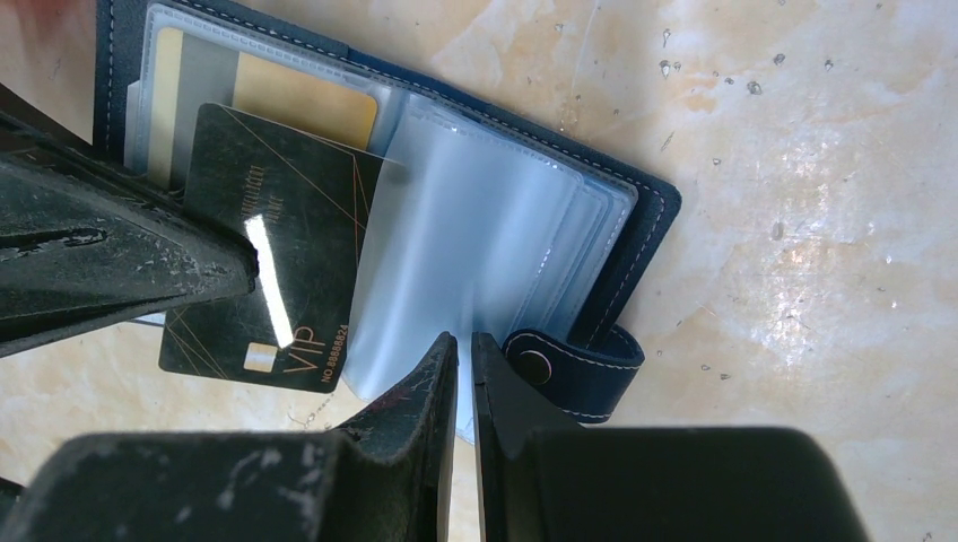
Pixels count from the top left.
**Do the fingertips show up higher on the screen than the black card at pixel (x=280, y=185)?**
no

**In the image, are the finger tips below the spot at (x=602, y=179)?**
yes

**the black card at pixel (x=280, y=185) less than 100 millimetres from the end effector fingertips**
yes

